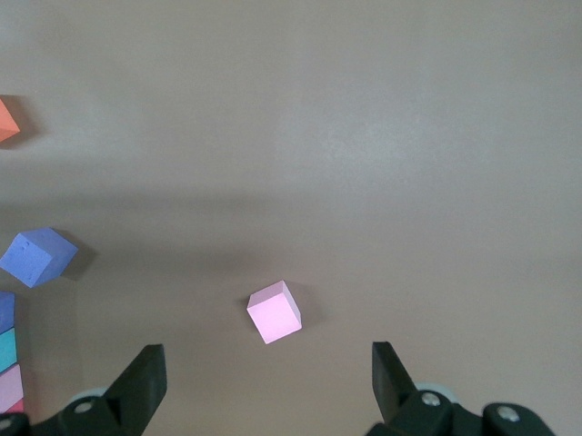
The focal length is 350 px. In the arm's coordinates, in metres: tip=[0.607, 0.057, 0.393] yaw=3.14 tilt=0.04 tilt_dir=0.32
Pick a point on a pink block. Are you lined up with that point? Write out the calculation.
Pink block: at (271, 308)
Going straight down, the gripper lands at: (294, 224)
Error right in the picture ≈ -0.033 m
Error up in the picture ≈ -0.114 m
Picture right, in the arm's axes = (cos(yaw), sin(yaw)) = (cos(3.14), sin(3.14)) = (-1.000, 0.002)
Picture up, in the arm's axes = (-sin(yaw), cos(yaw)) = (-0.002, -1.000)
Move = error right · picture right + error up · picture up = -0.033 · (-1.000, 0.002) + (-0.114) · (-0.002, -1.000) = (0.033, 0.114) m
Target = tip + move = (0.607, 0.057) + (0.033, 0.114) = (0.640, 0.171) m
Length of the move = √(0.033² + 0.114²) = 0.119 m
Lined up (within 0.02 m)? 0.119 ≥ 0.02, so no
